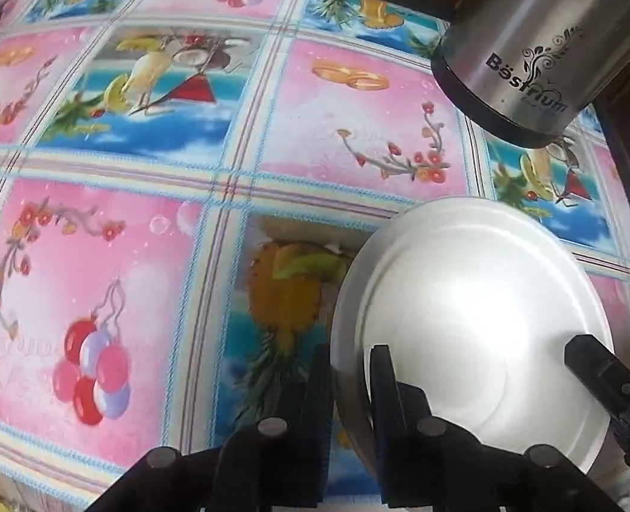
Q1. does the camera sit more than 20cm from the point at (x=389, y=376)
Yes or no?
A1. No.

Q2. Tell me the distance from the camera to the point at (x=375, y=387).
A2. Approximately 9.2cm.

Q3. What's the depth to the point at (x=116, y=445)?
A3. Approximately 12.0cm.

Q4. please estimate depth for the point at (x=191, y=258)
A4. Approximately 15.9cm.

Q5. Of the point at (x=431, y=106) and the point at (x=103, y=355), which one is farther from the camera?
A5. The point at (x=431, y=106).

